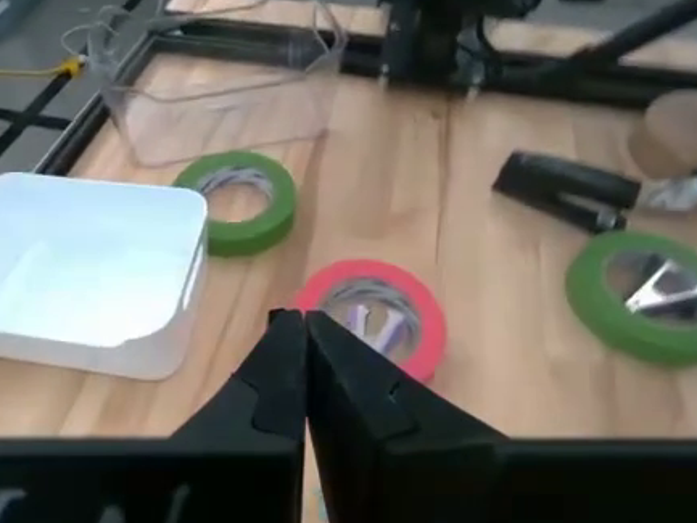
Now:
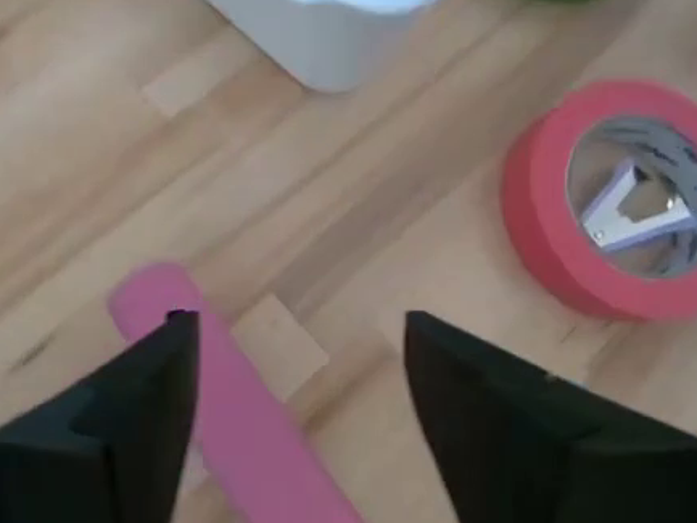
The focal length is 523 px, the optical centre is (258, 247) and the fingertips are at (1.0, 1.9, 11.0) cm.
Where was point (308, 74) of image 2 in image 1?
[150, 374]
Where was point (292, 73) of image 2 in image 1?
[140, 378]
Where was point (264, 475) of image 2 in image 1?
out of view
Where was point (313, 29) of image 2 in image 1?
[131, 354]
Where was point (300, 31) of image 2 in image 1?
[126, 358]
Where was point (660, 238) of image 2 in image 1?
[401, 332]
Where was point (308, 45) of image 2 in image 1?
[136, 362]
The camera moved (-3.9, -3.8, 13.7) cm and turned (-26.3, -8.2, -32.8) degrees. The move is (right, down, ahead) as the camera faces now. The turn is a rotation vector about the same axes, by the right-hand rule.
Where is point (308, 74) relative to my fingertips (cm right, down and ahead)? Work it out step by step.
Same point in image 1: (150, 374)
Lens distortion: small
Corrected for the turn = (150, 374) rotated by (26.3, 8.2, 32.8) degrees = (239, 84)
Parallax in x = 239 - 308 = -69 px
Pixels from centre = 239 - 258 = -19 px
Depth = (focal length * move right - pixels from centre * move ahead) / parallax = (523 * (-3.9) - (-19) * 13.7) / (-69) = (-2039.7 - (-260.3)) / (-69) = -1779.4 / (-69) = 25.8 cm
Right of the camera = (x - centre x) * depth / focal length = (308 - 258) * 25.8 / 523 = 2.5 cm
Down from the camera = (y - centre y) * depth / focal length = (74 - 247) * 25.8 / 523 = -8.5 cm
From the fingertips = (right, down, depth) - fingertips = (2.5, -8.5, 25.8) - (1.0, 1.9, 11.0) = (1.5, -10.4, 14.8) cm
Between the fingers? no
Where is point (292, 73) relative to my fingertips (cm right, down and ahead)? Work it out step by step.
Same point in image 1: (140, 378)
Lens distortion: small
Corrected for the turn = (140, 378) rotated by (26.3, 8.2, 32.8) degrees = (229, 82)
Parallax in x = 229 - 292 = -63 px
Pixels from centre = 229 - 258 = -29 px
Depth = (focal length * move right - pixels from centre * move ahead) / parallax = (523 * (-3.9) - (-29) * 13.7) / (-63) = (-2039.7 - (-397.3)) / (-63) = -1642.4 / (-63) = 26.1 cm
Right of the camera = (x - centre x) * depth / focal length = (292 - 258) * 26.1 / 523 = 1.7 cm
Down from the camera = (y - centre y) * depth / focal length = (73 - 247) * 26.1 / 523 = -8.7 cm
From the fingertips = (right, down, depth) - fingertips = (1.7, -8.7, 26.1) - (1.0, 1.9, 11.0) = (0.7, -10.6, 15.1) cm
Between the fingers? no
